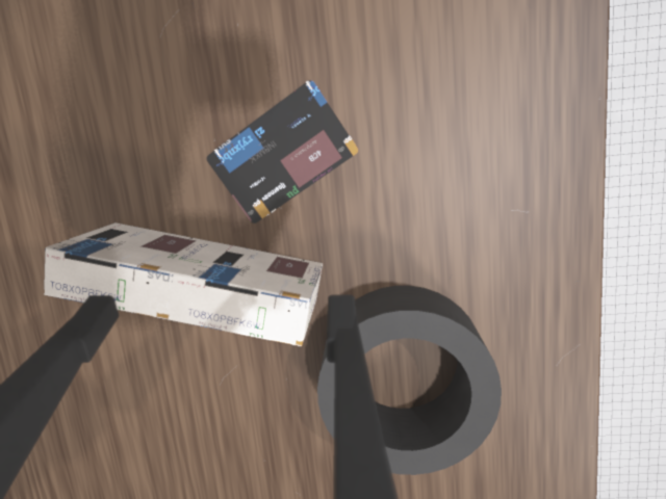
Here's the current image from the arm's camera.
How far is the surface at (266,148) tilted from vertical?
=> About 90 degrees.
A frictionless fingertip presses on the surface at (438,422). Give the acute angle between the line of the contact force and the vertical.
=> About 90 degrees.
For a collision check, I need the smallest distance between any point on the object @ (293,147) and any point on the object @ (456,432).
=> About 0.082 meters.
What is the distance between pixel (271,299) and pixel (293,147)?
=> About 0.107 meters.
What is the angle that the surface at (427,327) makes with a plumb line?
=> About 90 degrees.
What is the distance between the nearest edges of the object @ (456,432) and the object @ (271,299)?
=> About 0.019 meters.
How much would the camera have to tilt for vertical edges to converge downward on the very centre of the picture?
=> About 14 degrees.
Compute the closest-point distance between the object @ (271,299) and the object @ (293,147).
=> About 0.018 meters.
